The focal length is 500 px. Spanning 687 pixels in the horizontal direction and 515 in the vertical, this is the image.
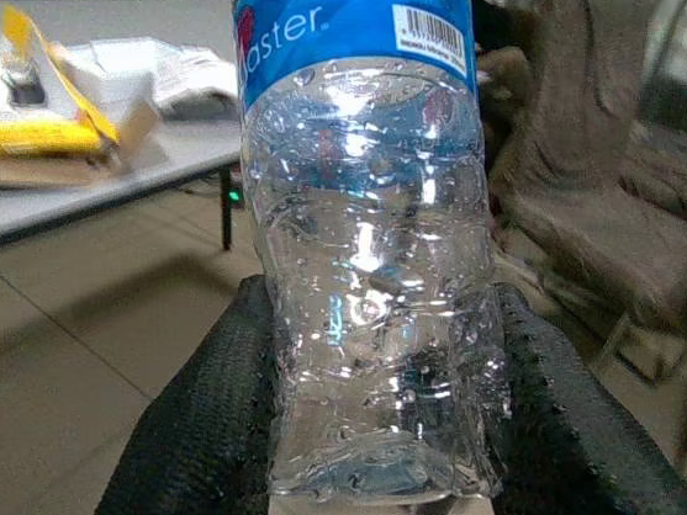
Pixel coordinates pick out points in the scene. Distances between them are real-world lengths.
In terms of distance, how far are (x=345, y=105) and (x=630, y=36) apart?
132.9 cm

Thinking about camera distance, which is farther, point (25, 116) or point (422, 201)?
point (25, 116)

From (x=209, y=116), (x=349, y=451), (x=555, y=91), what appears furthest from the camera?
(x=555, y=91)

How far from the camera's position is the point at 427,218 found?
0.276ft

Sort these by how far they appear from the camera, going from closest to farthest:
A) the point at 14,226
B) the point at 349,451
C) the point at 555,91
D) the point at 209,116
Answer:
the point at 349,451 → the point at 14,226 → the point at 209,116 → the point at 555,91

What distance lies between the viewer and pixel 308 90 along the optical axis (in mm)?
87

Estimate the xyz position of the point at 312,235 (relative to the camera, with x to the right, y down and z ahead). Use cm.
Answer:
(-0.5, -0.4, 8.4)

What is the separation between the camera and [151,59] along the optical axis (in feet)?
2.043

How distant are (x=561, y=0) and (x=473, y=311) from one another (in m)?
1.174

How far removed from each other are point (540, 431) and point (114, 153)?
1.449ft

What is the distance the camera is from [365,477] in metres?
0.074

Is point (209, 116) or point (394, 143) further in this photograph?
point (209, 116)

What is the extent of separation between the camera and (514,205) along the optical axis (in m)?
1.141

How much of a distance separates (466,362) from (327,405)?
2.2 cm

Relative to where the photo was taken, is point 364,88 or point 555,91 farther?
point 555,91

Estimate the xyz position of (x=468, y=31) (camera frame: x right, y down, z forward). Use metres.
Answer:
(0.025, -0.045, 0.099)

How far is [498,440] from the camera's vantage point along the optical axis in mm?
73

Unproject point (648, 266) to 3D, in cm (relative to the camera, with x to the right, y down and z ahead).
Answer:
(58.2, 1.8, 95.4)

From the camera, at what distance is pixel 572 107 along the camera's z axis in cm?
112.5

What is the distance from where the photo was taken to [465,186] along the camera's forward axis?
8.9 cm

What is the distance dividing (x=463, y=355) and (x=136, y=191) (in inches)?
16.00

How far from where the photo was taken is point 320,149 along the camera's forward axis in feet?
0.280
